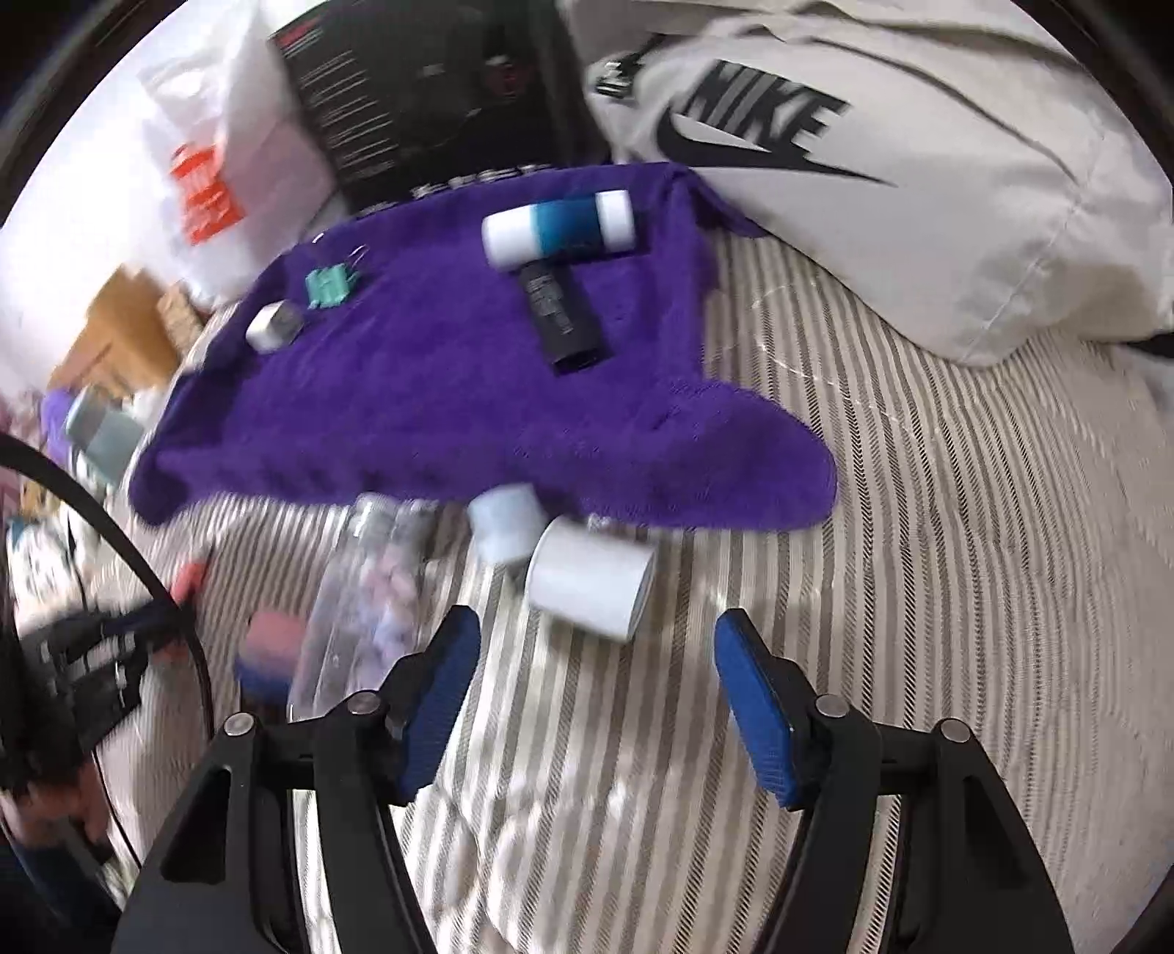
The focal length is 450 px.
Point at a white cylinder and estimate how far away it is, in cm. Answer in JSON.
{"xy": [591, 584], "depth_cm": 12.3}
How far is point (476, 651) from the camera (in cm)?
10.9
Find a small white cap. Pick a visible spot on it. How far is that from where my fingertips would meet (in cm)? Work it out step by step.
Where the fingertips would meet: pixel (600, 624), depth ≈ 12.9 cm
Small white cap: pixel (507, 523), depth ≈ 14.0 cm
Ahead = object depth - fingertip depth = 14.0 - 12.9 = 1.1 cm
Right of the fingertips ≈ -2.9 cm
Down from the fingertips ≈ -2.9 cm
Straight-line distance = √(ahead² + right² + down²) = √(1.1² + (-2.9)² + (-2.9)²) = 4.2 cm
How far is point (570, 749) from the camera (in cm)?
12.4
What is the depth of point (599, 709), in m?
0.129
